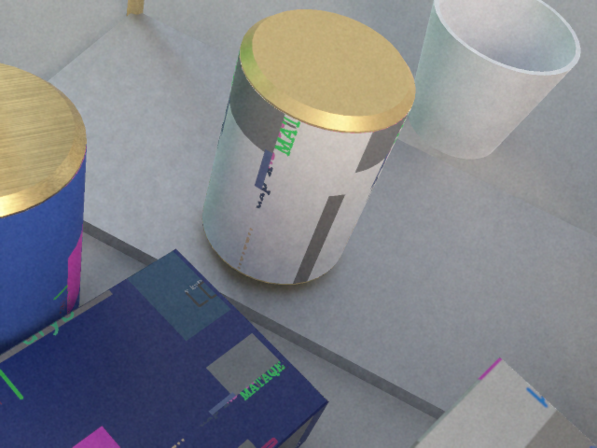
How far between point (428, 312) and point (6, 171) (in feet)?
0.712

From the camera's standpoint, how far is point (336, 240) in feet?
1.129

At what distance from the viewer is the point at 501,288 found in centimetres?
39.6

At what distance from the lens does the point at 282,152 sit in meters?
0.295

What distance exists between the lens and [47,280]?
27.3cm

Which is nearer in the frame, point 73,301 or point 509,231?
point 73,301

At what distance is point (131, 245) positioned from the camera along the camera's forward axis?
1.167 feet

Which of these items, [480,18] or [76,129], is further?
[480,18]

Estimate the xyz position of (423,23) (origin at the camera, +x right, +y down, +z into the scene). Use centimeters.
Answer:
(9.3, -14.9, 55.9)

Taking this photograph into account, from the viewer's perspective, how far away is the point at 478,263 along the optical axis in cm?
40.4

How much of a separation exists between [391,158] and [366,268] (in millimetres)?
87

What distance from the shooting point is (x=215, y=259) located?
14.27 inches

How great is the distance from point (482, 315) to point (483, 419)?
0.224 metres

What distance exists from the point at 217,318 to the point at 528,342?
0.546ft

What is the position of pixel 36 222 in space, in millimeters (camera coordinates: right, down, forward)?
(-85, 0, 244)

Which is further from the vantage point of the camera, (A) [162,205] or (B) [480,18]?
(B) [480,18]

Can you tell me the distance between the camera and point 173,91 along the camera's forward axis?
0.431 meters
